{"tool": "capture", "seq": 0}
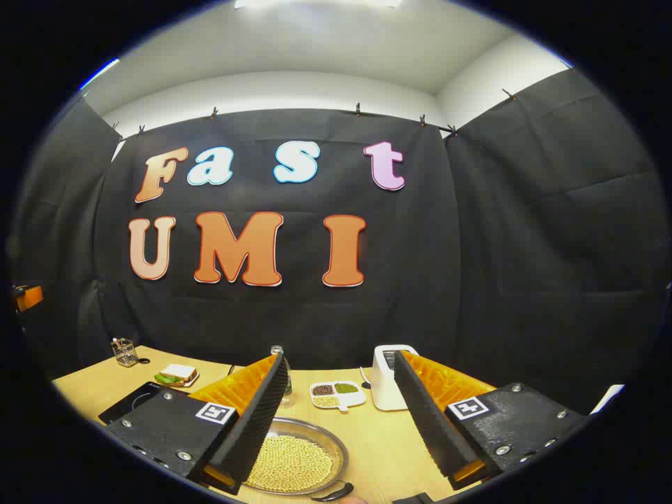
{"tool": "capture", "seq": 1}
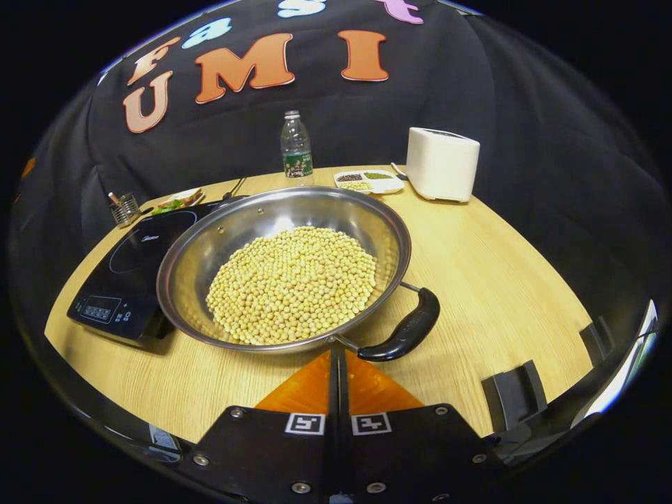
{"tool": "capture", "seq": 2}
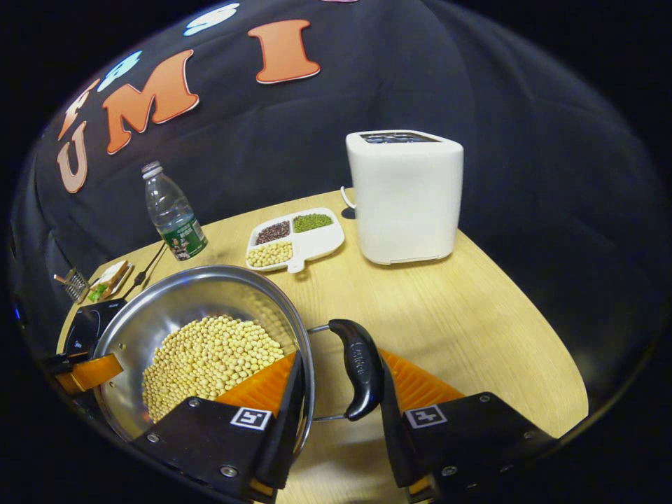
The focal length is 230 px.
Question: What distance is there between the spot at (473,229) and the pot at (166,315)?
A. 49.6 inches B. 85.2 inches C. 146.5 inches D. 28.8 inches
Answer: D

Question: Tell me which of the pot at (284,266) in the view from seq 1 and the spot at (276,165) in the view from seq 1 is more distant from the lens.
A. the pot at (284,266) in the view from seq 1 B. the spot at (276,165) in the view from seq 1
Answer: B

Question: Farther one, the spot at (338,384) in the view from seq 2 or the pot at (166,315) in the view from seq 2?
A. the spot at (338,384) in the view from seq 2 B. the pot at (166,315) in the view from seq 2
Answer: B

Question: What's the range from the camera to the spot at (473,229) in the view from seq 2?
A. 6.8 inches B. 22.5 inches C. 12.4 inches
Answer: B

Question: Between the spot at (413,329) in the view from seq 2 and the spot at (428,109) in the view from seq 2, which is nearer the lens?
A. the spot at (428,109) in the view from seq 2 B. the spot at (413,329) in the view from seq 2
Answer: B

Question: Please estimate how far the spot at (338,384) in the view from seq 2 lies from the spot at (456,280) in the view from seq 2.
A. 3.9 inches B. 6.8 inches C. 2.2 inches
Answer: B

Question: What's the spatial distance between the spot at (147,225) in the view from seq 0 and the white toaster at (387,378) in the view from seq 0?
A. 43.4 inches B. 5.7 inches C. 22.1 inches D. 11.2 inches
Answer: A

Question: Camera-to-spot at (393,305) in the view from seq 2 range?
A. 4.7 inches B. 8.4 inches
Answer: B

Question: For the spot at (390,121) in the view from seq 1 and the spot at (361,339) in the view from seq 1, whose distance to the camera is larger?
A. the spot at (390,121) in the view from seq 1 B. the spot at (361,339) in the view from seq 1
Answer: A

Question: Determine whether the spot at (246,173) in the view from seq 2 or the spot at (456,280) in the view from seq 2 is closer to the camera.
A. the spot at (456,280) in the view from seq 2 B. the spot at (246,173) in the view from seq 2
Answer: A

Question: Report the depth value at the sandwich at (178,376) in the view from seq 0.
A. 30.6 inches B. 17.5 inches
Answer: B

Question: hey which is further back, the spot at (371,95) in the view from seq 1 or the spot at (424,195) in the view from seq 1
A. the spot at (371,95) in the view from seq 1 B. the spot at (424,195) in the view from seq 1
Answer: A

